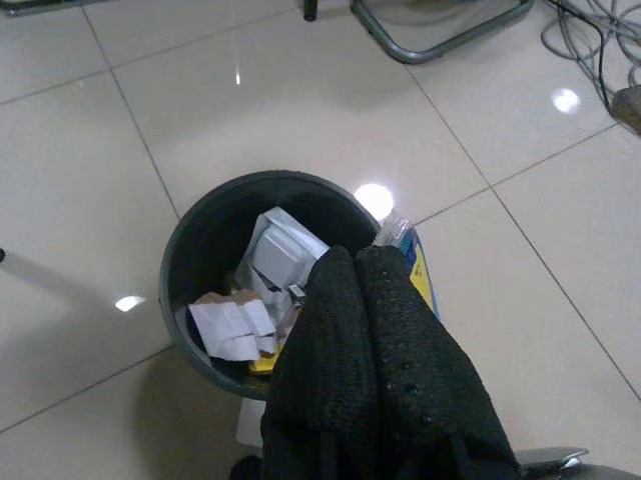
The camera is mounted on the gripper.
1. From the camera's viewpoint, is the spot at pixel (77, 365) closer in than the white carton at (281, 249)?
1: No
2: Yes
1
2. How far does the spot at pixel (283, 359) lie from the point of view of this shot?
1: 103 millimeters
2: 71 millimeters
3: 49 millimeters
2
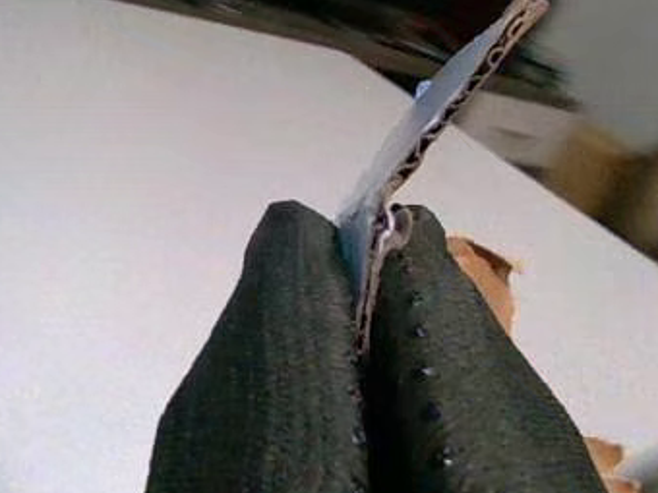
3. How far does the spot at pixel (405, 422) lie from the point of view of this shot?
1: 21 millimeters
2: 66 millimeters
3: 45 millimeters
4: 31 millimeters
2
